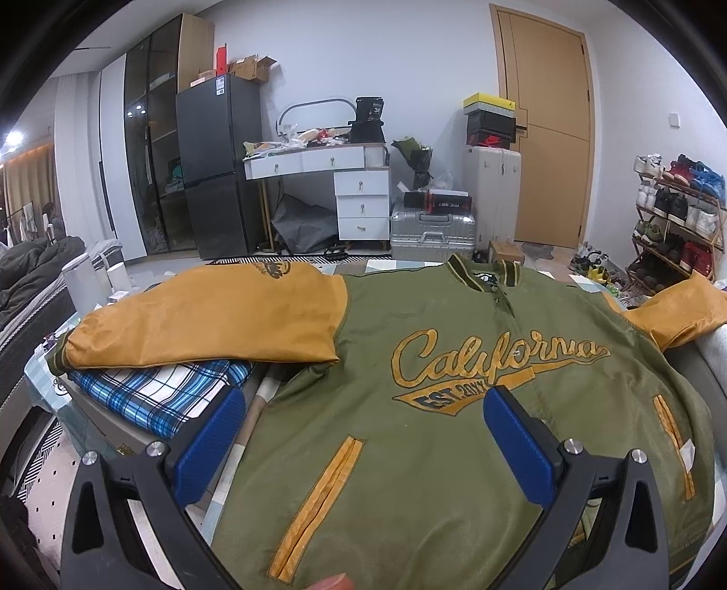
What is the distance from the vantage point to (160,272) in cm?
176.6

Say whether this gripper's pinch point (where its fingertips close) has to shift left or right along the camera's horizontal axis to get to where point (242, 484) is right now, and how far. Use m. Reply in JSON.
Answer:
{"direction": "left", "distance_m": 0.090}

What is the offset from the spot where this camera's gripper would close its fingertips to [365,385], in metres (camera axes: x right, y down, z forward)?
(-0.001, 0.040, 0.135)

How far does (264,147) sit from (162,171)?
0.906 meters

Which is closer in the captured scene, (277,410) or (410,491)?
(410,491)

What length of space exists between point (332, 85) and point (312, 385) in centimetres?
214.7

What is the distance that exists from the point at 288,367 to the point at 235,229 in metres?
1.799

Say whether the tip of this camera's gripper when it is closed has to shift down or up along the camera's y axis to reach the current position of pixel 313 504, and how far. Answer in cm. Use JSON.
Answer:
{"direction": "down", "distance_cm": 9.7}

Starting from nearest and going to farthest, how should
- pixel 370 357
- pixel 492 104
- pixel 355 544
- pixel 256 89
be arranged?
pixel 355 544
pixel 370 357
pixel 492 104
pixel 256 89

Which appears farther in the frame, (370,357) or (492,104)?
(492,104)

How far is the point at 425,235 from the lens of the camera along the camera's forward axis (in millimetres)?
1450

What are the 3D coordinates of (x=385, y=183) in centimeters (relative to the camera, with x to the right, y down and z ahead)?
(11.3, -74.9, 154.3)

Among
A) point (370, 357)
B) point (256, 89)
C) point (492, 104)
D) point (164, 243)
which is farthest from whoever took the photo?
point (164, 243)

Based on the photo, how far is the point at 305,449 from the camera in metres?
0.195

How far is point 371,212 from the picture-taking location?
5.404 ft

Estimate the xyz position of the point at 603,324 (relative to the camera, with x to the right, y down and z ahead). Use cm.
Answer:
(38.0, 2.5, 32.9)

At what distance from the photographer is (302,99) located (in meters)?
1.612

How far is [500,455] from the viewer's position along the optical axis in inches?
7.24

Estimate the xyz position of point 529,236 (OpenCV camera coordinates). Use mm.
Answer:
(1343, -603, 1982)

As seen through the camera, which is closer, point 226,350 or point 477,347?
point 226,350

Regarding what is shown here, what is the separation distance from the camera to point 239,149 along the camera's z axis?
59.77 inches

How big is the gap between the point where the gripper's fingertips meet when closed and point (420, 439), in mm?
113

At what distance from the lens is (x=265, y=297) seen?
0.968 ft

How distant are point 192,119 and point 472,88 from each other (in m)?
1.970

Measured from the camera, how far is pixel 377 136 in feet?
4.863

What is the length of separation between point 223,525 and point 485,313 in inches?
15.48

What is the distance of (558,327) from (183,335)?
1.553 feet
